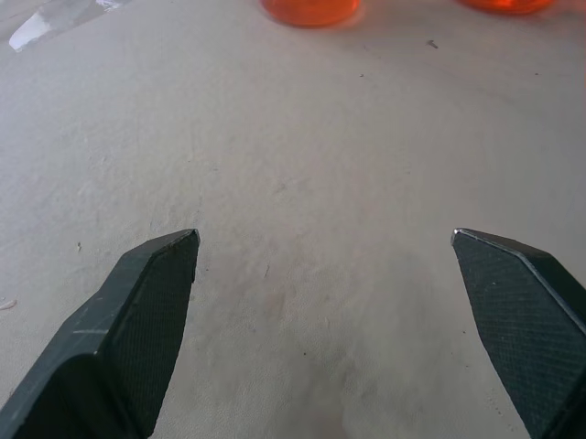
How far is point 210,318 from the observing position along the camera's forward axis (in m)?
0.114

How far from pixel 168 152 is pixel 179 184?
1.9 centimetres

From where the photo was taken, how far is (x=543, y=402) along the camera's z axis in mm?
64

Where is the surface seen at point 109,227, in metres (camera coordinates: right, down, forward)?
(-0.068, 0.002, 0.134)

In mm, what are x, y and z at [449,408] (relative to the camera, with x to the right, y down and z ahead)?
(43, 52, 99)

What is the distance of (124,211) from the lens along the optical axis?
0.452 feet

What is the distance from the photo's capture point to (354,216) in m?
0.135

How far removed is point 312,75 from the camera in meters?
0.183

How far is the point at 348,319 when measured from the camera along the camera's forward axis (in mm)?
113

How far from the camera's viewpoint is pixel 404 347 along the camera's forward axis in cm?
10.8

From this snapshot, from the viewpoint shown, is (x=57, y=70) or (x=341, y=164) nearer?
(x=341, y=164)

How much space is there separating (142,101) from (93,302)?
0.134 meters

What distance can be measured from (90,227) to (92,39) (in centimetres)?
13.3

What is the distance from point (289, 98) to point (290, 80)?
13 mm

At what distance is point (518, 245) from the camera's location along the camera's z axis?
0.260ft

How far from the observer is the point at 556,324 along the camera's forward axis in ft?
0.204

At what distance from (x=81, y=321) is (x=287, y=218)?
83 millimetres

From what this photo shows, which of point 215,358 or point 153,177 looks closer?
point 215,358

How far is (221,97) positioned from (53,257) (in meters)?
0.100

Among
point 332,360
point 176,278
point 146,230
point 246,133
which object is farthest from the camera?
point 246,133

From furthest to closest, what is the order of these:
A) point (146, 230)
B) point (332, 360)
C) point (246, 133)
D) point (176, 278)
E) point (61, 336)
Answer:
point (246, 133) → point (146, 230) → point (332, 360) → point (176, 278) → point (61, 336)

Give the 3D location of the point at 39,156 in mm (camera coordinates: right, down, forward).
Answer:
(-108, -27, 154)

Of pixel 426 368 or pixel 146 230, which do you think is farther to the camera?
pixel 146 230
